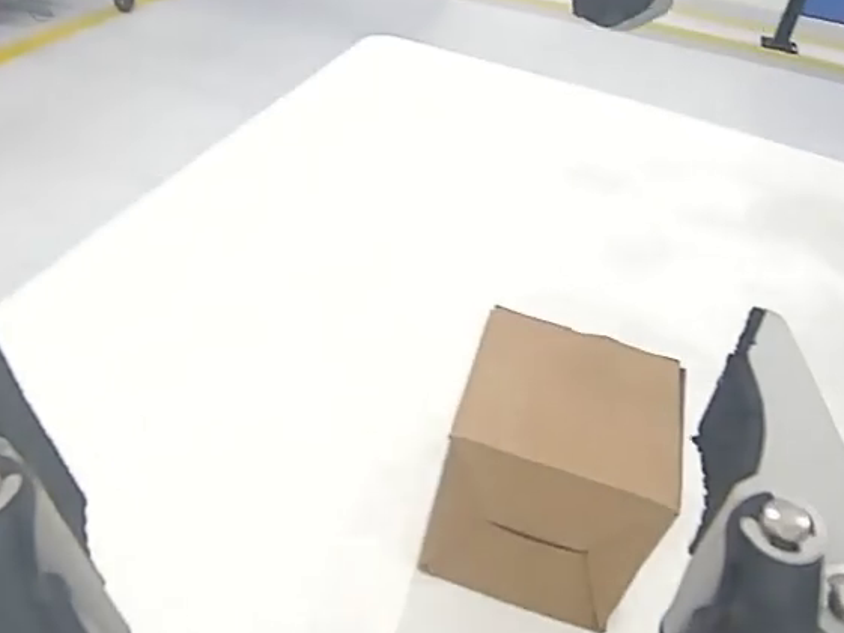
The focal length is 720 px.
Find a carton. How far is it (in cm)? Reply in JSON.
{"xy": [558, 474], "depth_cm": 23.5}
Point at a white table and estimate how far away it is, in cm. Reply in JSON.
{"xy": [820, 260], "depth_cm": 53.1}
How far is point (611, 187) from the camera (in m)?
0.577
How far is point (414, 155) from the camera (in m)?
0.578
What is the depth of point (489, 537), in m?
0.265
